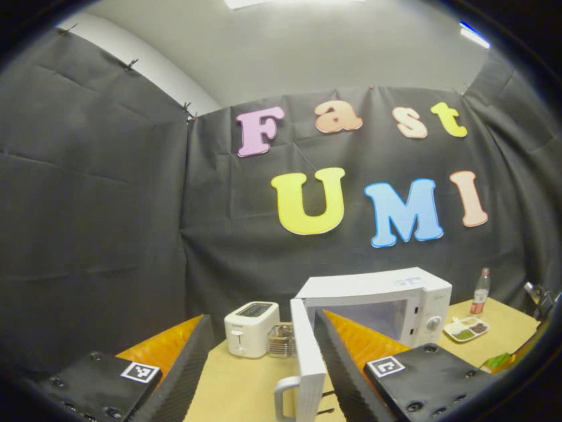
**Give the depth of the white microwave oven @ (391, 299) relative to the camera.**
About 45.7 cm from the camera.

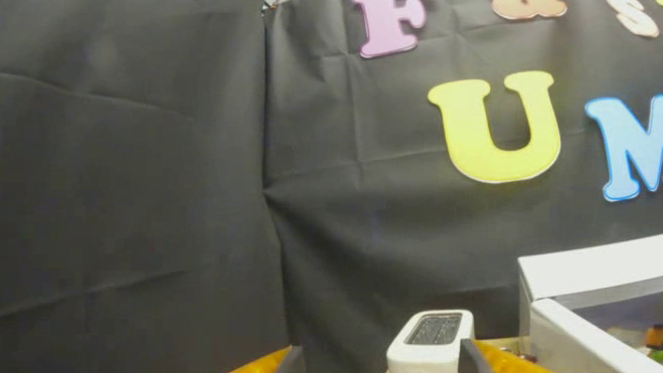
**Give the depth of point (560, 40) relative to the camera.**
About 70.8 cm from the camera.

